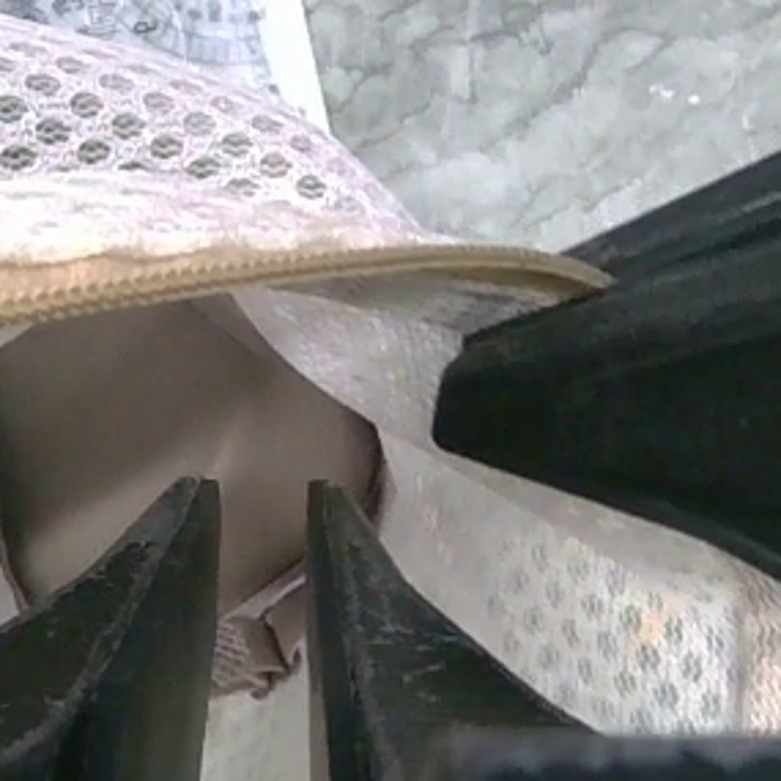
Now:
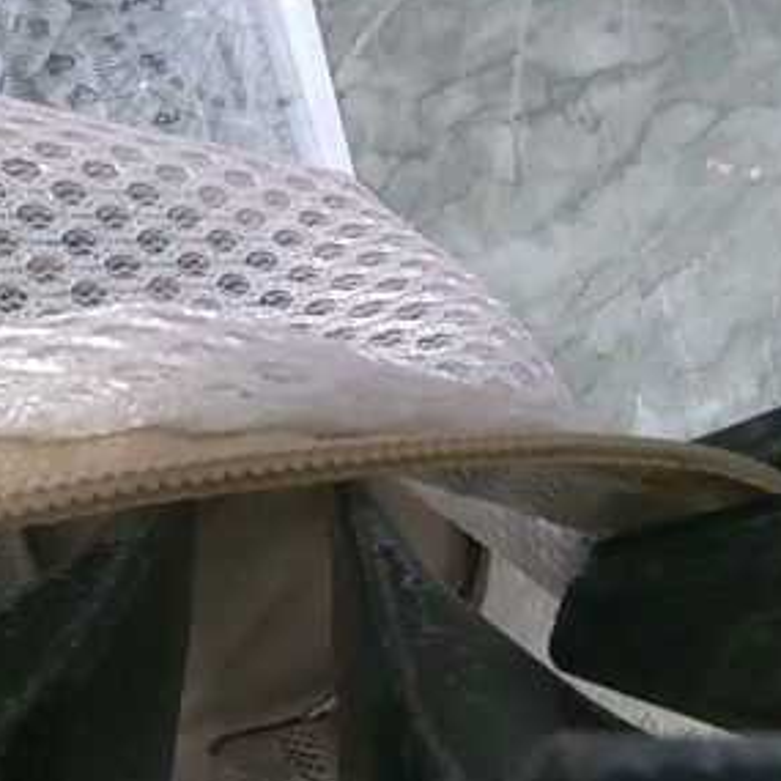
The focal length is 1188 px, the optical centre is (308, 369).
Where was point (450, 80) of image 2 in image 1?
[412, 1]
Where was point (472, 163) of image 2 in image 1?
[430, 80]
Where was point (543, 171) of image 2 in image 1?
[496, 90]
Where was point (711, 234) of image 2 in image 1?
[651, 155]
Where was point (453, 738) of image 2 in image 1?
on the gripper
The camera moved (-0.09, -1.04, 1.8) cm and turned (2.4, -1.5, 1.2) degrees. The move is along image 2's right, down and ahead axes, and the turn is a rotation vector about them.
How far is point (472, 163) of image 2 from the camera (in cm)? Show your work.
In image 1: (430, 80)
Lens distortion: small
With the camera's turn undone = (430, 80) rotated by (-2.4, 1.5, -1.2) degrees = (455, 129)
Parallax in y = 129 - 163 = -34 px
Pixels from centre = 129 - 369 = -240 px
Depth = (focal length × move down - pixels from centre × move ahead) / parallax = (1188 × (-1.04) - (-240) × 1.8) / (-34) = (-1235.52 - (-432)) / (-34) = -803.52 / (-34) = 23.6 cm
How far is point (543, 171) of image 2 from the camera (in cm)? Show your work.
In image 1: (496, 90)
Lens distortion: small
With the camera's turn undone = (496, 90) rotated by (-2.4, 1.5, -1.2) degrees = (521, 137)
Parallax in y = 137 - 171 = -34 px
Pixels from centre = 137 - 369 = -232 px
Depth = (focal length × move down - pixels from centre × move ahead) / parallax = (1188 × (-1.04) - (-232) × 1.8) / (-34) = (-1235.52 - (-417.6)) / (-34) = -817.92 / (-34) = 24.1 cm
